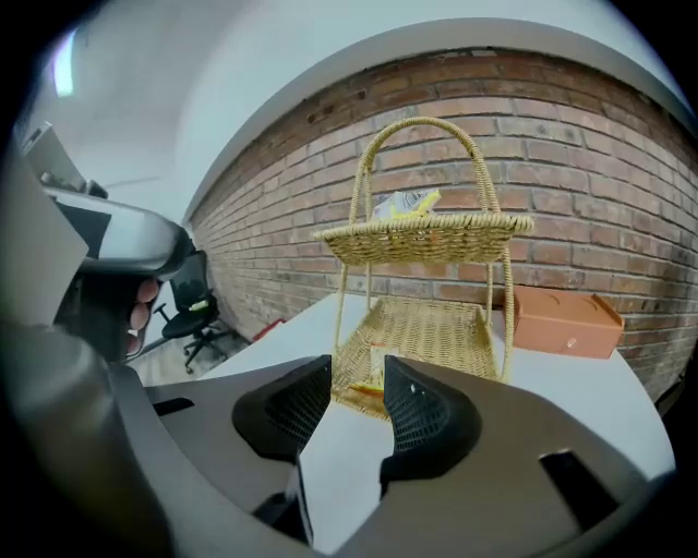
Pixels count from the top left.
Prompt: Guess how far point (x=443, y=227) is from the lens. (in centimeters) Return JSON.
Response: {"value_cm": 8.9}

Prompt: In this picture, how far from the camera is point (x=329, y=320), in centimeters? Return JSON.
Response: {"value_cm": 41.3}

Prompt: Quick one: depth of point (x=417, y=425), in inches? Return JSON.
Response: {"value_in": 2.4}

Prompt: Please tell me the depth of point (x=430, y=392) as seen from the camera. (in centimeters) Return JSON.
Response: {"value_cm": 5.8}

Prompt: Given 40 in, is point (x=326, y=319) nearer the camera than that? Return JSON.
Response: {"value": true}

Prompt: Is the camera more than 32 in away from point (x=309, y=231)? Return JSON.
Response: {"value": false}

